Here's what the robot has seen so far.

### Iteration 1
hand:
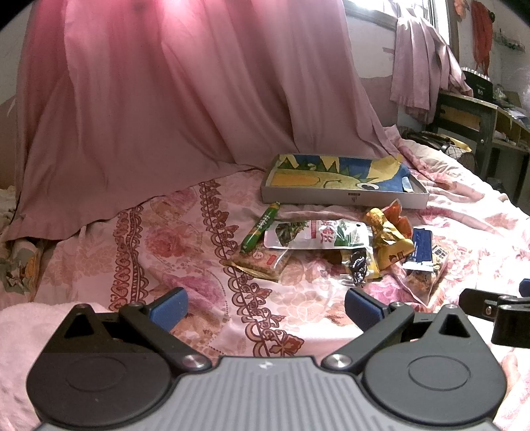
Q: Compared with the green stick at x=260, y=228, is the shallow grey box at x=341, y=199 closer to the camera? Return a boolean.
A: false

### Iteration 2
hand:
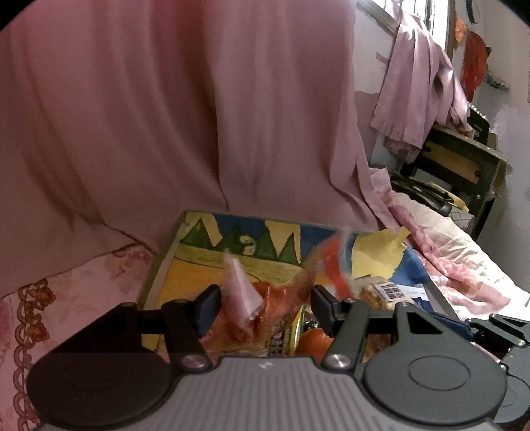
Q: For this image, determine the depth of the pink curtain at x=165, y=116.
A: 30.0 centimeters
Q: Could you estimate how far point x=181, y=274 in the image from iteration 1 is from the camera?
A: 32.8 centimeters
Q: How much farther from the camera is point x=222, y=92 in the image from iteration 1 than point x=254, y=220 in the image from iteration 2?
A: 19.2 centimeters
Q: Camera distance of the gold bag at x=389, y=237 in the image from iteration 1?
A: 34.3 centimeters
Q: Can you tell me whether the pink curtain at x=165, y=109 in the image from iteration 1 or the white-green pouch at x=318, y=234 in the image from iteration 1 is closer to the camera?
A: the white-green pouch
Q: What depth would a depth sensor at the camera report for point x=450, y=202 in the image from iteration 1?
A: 48.0 centimeters
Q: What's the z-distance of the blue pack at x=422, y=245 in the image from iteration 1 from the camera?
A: 34.0 centimeters
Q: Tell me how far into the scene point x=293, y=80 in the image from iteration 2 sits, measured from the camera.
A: 38.2 centimeters
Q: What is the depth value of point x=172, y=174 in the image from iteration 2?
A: 35.0 centimeters
